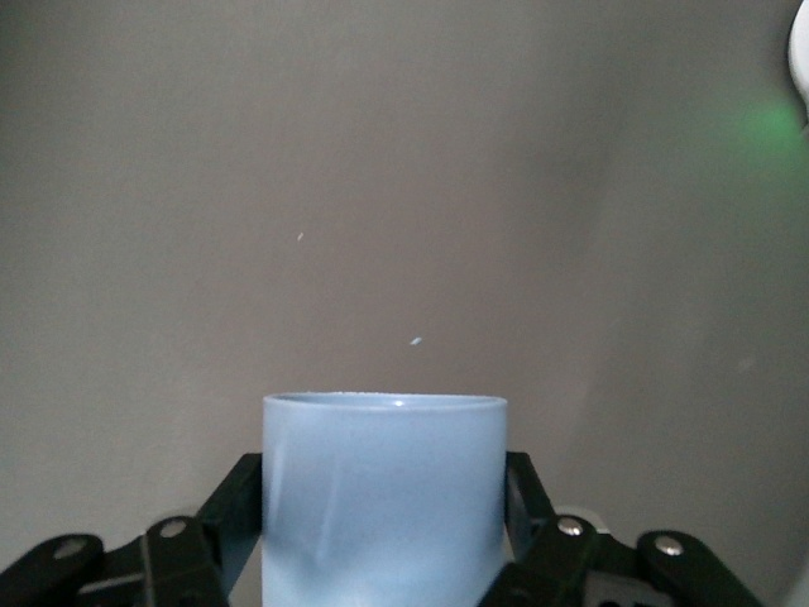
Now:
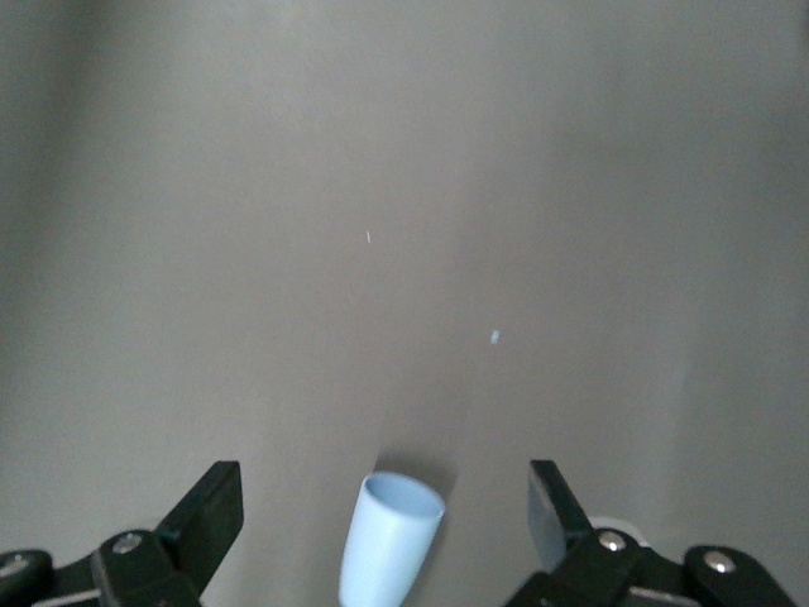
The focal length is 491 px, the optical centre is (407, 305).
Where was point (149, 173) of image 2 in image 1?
[74, 160]
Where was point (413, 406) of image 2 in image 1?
hidden
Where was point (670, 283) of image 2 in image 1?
[591, 299]
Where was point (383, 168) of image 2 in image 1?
[317, 168]
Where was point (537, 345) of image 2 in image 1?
[457, 351]
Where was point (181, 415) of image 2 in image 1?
[114, 399]
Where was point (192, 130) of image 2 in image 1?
[118, 116]
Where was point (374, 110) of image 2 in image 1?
[310, 105]
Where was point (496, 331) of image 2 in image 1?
[418, 336]
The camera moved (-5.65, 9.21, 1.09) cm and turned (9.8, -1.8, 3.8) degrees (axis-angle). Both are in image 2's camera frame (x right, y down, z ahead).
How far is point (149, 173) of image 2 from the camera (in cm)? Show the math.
In image 1: (74, 160)
Lens distortion: small
With the camera's turn undone = (74, 160) rotated by (-9.8, 1.8, -3.8) degrees = (100, 270)
Shift in y = 270 - 173 = 97 px
Pixels from centre = 270 - 305 = -35 px
Depth = (focal length * move down - pixels from centre * move ahead) / shift = (491 * 9.21 - (-35) * 1.09) / 97 = (4522.11 - (-38.15)) / 97 = 4560.26 / 97 = 47.0 cm
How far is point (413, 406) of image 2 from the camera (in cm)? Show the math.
In image 1: hidden, so can't triangulate
Depth by eye ~ 48.2 cm
